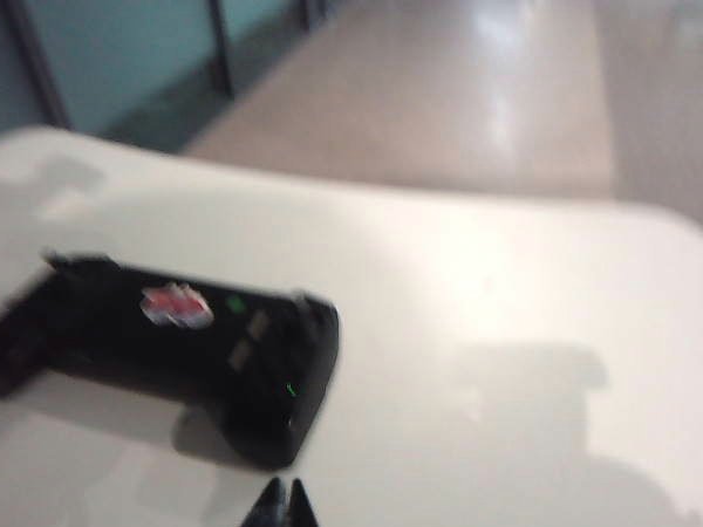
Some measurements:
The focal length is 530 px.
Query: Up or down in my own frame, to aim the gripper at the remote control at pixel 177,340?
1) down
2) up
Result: 1
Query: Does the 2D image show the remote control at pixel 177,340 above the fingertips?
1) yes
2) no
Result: 1
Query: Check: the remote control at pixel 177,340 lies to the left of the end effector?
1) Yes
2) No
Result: 1
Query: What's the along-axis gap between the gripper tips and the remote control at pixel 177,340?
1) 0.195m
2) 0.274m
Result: 1
